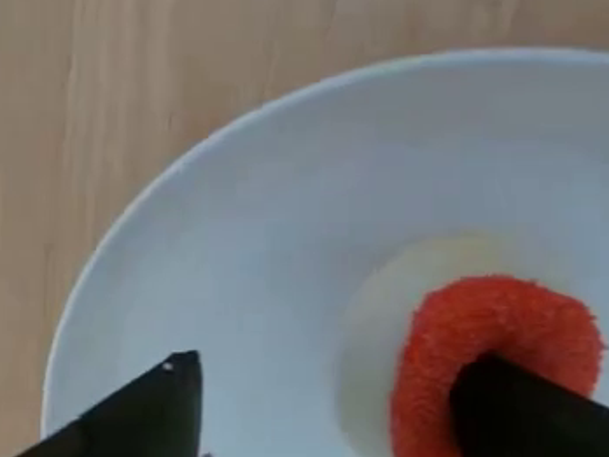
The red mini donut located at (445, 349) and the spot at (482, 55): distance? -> 5.0cm
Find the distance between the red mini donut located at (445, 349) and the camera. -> 10.0cm
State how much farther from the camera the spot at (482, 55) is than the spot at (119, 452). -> 3.3cm
